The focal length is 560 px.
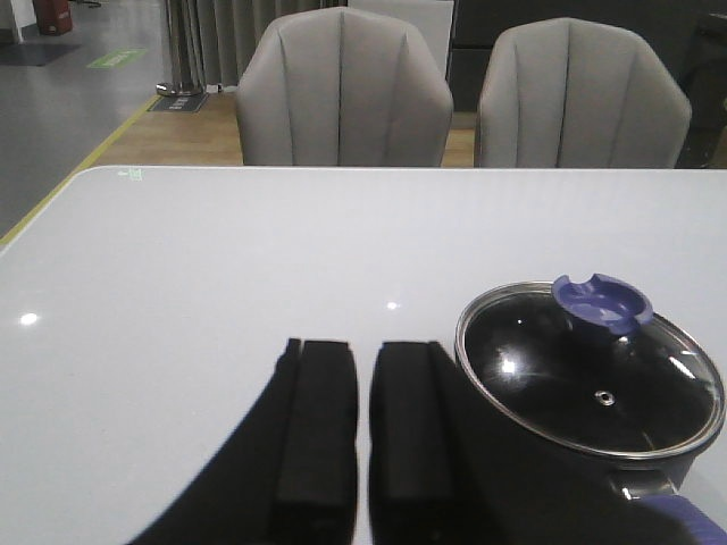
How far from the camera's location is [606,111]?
1.29m

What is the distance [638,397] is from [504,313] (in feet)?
0.35

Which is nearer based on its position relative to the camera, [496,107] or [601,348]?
[601,348]

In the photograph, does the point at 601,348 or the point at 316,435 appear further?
the point at 601,348

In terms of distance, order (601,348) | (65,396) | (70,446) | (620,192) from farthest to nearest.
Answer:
1. (620,192)
2. (65,396)
3. (70,446)
4. (601,348)

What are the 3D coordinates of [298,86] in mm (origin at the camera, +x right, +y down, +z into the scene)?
(-149, -361, 1255)

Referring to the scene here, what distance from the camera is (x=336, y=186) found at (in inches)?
32.49

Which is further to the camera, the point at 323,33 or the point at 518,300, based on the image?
the point at 323,33

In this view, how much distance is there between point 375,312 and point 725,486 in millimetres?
312

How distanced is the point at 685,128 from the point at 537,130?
305 millimetres

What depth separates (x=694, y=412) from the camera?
338mm

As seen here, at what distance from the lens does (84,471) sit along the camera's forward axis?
1.279 ft

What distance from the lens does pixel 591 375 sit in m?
0.35

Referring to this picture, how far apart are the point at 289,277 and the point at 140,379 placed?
19.3 cm

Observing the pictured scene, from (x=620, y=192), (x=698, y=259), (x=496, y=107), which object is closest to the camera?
(x=698, y=259)

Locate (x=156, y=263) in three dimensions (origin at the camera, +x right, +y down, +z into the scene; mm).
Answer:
(-232, 19, 624)

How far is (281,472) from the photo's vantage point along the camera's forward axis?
7.3 centimetres

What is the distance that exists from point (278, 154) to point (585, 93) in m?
0.72

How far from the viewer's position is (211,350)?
0.50 m

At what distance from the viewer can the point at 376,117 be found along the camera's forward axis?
129.7 cm

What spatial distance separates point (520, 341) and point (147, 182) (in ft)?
2.03

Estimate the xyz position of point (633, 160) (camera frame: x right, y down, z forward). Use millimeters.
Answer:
(620, -200, 1294)

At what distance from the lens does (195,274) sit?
60.9 centimetres
